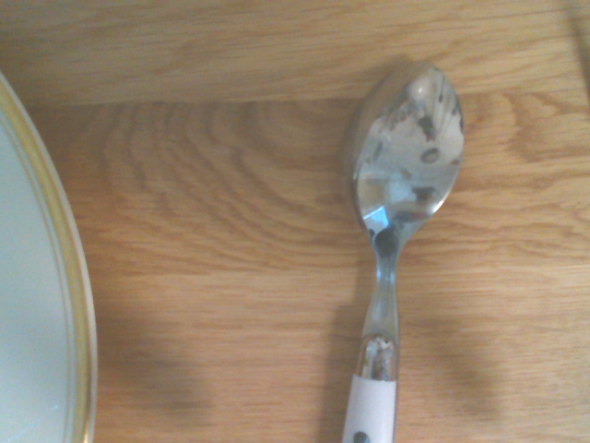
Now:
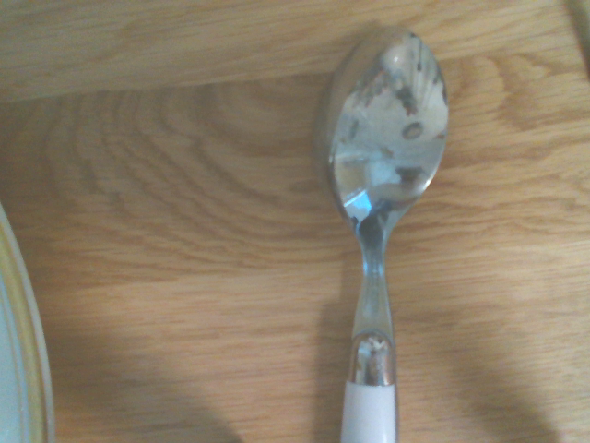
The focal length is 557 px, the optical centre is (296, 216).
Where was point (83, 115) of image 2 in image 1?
[137, 122]
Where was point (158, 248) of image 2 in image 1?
[195, 244]
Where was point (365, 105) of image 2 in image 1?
[390, 130]
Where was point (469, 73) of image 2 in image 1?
[485, 108]
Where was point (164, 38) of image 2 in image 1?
[214, 58]
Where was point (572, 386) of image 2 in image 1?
[557, 395]
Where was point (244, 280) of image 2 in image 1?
[269, 278]
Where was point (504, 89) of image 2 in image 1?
[516, 124]
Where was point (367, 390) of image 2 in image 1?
[371, 384]
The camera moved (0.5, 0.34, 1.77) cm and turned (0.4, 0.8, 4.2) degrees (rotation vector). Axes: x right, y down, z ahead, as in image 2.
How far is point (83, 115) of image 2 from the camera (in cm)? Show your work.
Same point in image 1: (137, 122)
Lens distortion: small
Corrected for the turn = (137, 122) rotated by (-0.4, -0.8, -4.2) degrees = (122, 138)
Parallax in x = 122 − 83 = 39 px
Pixels from centre = 122 − 296 = -174 px
Depth = (focal length × move right − pixels from centre × move ahead) / parallax = (557 × 0.5 − (-174) × 1.77) / 39 = (278.5 − (-307.98)) / 39 = 586.48 / 39 = 15.0 cm
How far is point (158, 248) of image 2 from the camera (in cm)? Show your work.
Same point in image 1: (195, 244)
Lens distortion: small
Corrected for the turn = (195, 244) rotated by (-0.4, -0.8, -4.2) degrees = (189, 256)
Parallax in x = 189 − 158 = 31 px
Pixels from centre = 189 − 296 = -107 px
Depth = (focal length × move right − pixels from centre × move ahead) / parallax = (557 × 0.5 − (-107) × 1.77) / 31 = (278.5 − (-189.39)) / 31 = 467.89 / 31 = 15.1 cm
